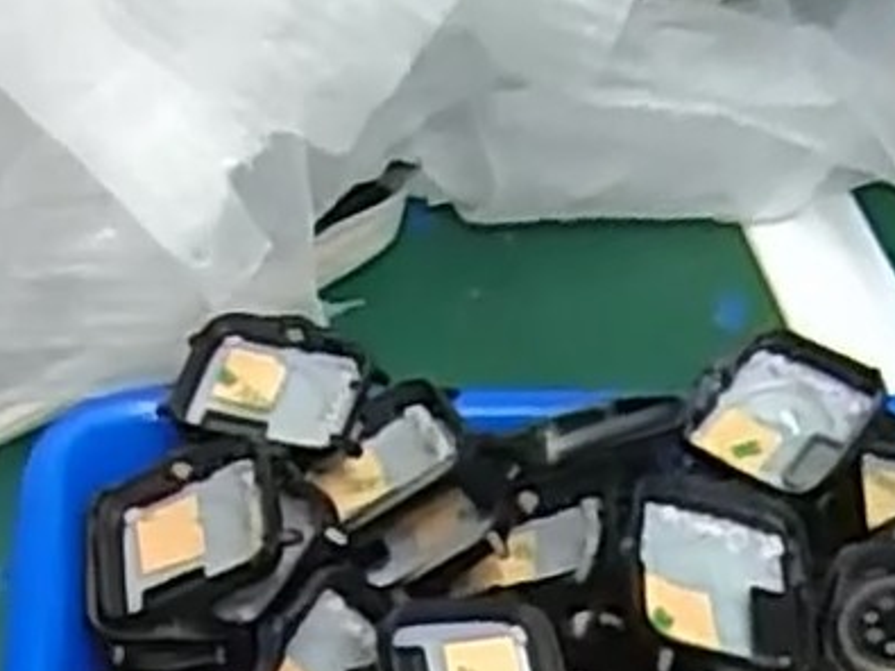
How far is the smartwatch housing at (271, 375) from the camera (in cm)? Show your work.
Edge pixels: (175, 382), (371, 382)
True size ≈ 4.6 cm
Size in pixels = 371 - 175 = 196 px
Focal length ≈ 1560 px
Depth = focal length * true size / size in pixels = 1560 * 4.6 / 196 = 36.6 cm
